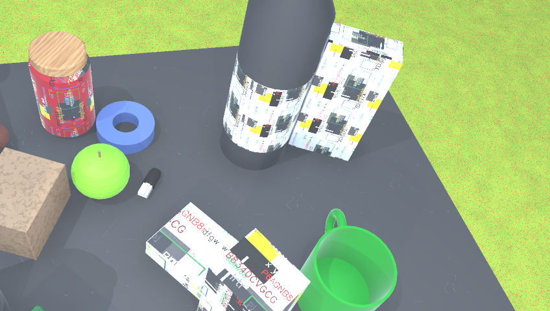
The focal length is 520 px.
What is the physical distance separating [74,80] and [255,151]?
0.731ft

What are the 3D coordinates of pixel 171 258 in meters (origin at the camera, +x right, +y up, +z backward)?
(-0.110, -0.110, -0.553)

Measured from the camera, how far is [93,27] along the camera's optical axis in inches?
63.26

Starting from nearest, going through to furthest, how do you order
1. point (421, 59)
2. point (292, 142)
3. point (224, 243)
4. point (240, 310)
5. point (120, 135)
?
point (240, 310), point (224, 243), point (120, 135), point (292, 142), point (421, 59)

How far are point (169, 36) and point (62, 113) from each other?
43.51 inches

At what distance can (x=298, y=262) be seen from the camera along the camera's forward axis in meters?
0.61

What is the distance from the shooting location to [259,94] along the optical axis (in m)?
0.56

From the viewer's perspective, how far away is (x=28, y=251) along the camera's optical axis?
0.54 metres

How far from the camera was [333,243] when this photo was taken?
1.940 feet

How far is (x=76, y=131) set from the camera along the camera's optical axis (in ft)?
2.08

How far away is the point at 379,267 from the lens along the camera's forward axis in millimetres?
579

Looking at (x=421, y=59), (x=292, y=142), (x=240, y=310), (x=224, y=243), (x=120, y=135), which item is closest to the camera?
(x=240, y=310)

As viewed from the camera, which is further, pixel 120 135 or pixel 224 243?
pixel 120 135

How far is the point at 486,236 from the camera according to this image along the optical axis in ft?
4.79

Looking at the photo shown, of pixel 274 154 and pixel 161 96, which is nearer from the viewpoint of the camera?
pixel 274 154

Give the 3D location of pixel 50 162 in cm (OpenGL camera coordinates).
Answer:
(-23.6, -0.7, -54.8)

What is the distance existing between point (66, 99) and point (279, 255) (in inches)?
11.98

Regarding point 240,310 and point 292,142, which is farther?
point 292,142

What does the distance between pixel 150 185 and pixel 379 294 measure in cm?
29.1

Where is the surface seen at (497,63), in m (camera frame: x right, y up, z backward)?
(0.824, 0.340, -1.935)

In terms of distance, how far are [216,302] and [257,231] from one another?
3.02 inches

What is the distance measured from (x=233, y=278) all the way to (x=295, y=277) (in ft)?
0.18

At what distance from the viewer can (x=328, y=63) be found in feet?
1.93
